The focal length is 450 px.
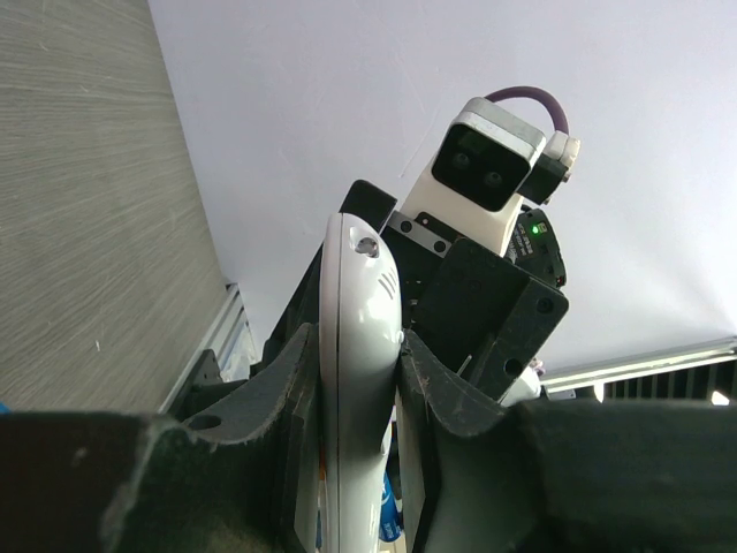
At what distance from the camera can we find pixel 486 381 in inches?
7.73

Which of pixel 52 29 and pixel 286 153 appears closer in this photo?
pixel 52 29

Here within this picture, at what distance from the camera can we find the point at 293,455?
0.270ft

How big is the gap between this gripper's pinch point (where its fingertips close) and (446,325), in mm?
87

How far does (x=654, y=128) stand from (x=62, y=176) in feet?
2.64

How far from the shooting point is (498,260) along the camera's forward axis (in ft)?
0.72

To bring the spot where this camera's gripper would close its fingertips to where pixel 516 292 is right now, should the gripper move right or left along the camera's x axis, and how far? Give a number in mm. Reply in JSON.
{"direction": "right", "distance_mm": 73}

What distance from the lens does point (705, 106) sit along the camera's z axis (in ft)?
2.34

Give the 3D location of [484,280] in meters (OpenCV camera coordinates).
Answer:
(0.056, 0.001, 0.221)

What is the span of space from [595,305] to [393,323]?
82.5 centimetres

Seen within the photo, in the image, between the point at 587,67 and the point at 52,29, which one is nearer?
the point at 52,29

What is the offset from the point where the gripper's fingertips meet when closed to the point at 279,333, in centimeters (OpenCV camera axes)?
(-4.4, 1.0, 8.7)

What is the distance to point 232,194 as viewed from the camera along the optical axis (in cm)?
69.7

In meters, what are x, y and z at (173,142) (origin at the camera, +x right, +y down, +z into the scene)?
(-0.257, -0.179, 0.588)

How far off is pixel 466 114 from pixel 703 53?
722 mm

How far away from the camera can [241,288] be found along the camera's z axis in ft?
2.47

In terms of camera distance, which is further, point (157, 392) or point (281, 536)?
point (157, 392)

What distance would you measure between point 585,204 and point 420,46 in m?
0.37

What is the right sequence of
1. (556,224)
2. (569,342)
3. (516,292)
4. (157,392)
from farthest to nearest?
(569,342), (556,224), (157,392), (516,292)

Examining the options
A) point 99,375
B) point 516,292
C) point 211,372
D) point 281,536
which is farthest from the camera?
point 211,372

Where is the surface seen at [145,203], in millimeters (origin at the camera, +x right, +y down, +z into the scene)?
(-238, -80, 477)

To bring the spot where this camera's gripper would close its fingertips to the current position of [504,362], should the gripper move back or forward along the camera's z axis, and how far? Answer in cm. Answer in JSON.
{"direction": "forward", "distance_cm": 5.2}

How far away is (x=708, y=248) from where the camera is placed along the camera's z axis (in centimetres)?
79.9

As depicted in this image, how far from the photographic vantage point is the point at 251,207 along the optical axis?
70.7 cm

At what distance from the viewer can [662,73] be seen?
0.69 meters

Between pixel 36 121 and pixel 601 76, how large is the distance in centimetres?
72.5

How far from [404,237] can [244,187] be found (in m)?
0.52
